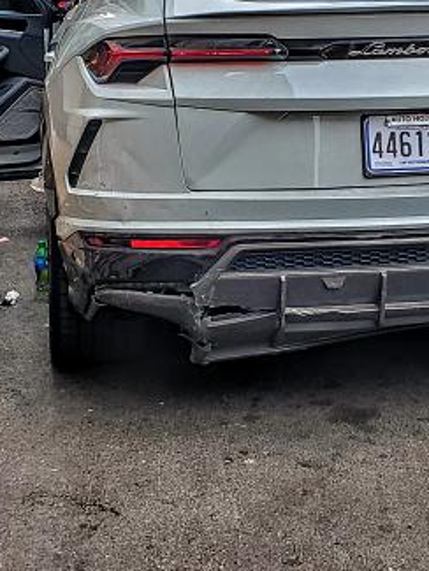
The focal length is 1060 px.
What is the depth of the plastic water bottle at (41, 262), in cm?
542.2
